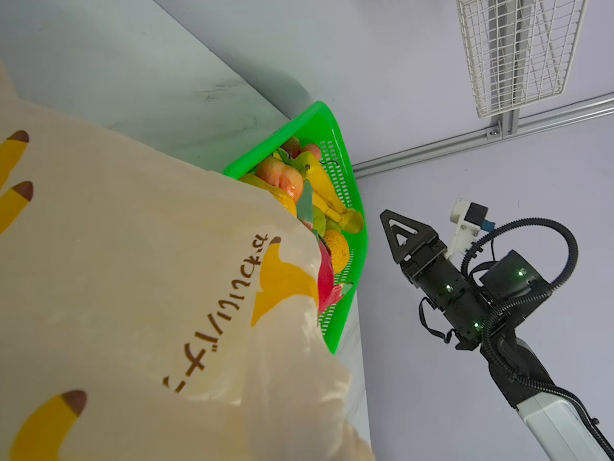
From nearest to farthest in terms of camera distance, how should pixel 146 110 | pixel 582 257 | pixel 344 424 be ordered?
pixel 344 424 → pixel 146 110 → pixel 582 257

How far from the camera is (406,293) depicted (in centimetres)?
85.4

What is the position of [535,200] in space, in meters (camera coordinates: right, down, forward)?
(0.507, -0.061, 0.749)

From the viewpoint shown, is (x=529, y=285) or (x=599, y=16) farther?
(x=599, y=16)

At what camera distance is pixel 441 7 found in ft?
1.55

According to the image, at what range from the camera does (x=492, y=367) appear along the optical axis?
1.390 feet

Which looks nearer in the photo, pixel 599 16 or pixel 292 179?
pixel 292 179

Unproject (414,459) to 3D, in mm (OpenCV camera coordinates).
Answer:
(253, 501, 787)

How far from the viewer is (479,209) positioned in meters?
0.49

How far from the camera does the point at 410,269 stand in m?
0.48

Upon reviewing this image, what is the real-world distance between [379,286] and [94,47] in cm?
73.3

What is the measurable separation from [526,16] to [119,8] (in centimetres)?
48.7

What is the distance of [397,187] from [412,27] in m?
0.45

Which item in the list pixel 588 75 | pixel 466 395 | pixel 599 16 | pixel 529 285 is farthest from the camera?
pixel 466 395

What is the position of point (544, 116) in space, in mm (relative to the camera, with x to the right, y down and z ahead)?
(520, -231, 744)

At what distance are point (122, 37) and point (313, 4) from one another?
23.4 cm

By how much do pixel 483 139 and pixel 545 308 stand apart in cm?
37.6

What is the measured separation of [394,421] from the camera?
2.691ft

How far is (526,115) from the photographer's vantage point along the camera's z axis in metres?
0.75

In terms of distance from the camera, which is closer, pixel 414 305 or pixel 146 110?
pixel 146 110

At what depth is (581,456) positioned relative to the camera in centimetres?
38.0

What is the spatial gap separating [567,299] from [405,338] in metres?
0.35

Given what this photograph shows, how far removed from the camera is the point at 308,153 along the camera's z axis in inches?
21.72
